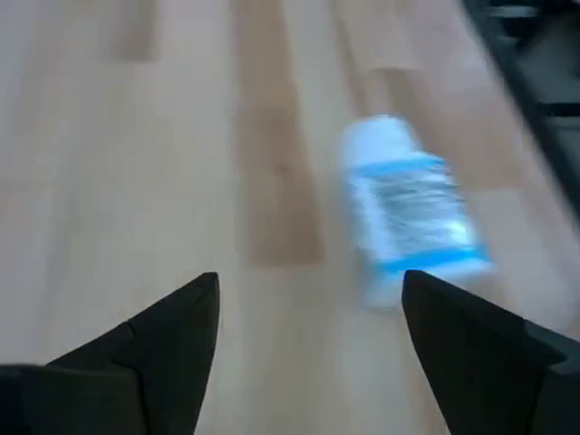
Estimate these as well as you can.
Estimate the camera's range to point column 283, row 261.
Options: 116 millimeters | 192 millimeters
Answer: 192 millimeters
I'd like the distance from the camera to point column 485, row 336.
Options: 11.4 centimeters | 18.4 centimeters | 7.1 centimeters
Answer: 7.1 centimeters
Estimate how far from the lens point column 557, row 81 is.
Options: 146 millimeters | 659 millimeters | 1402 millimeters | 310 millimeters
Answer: 1402 millimeters
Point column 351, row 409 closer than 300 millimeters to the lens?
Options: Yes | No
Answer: Yes
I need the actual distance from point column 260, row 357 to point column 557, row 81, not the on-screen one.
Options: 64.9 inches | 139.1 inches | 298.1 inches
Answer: 64.9 inches
